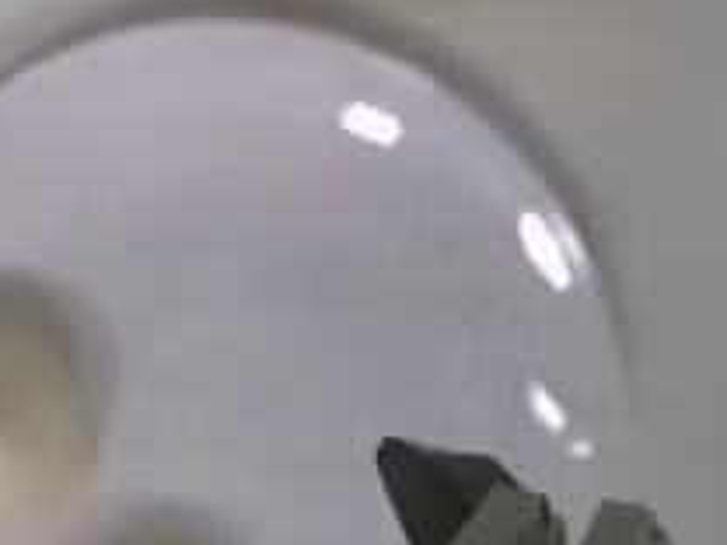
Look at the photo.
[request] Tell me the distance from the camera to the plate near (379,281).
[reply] The distance between the lens and the plate near (379,281) is 465 mm.
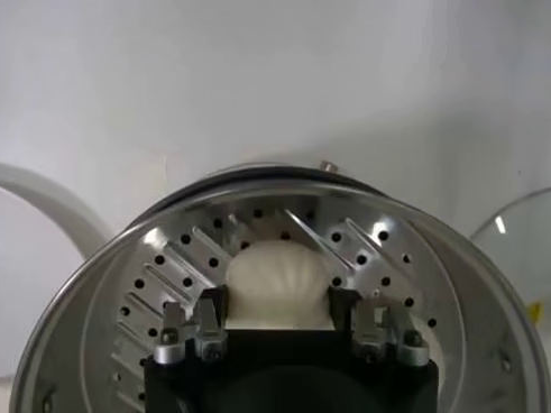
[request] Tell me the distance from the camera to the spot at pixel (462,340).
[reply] The distance between the lens and the spot at pixel (462,340) is 275 mm.
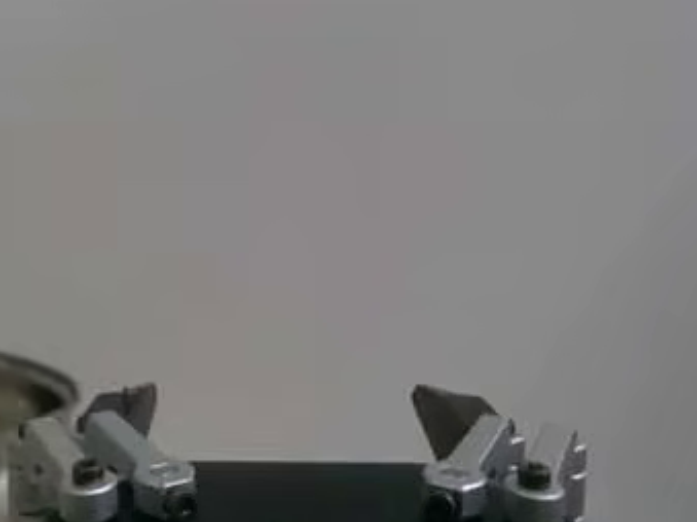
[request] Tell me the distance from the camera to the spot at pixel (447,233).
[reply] The distance between the lens and the spot at pixel (447,233) is 562 mm.
